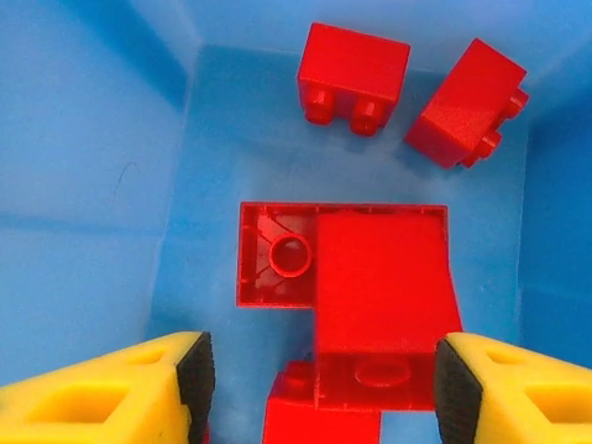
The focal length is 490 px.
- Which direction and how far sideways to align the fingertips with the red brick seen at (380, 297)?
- Right 1.3 centimetres
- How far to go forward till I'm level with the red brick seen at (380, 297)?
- 2.0 centimetres
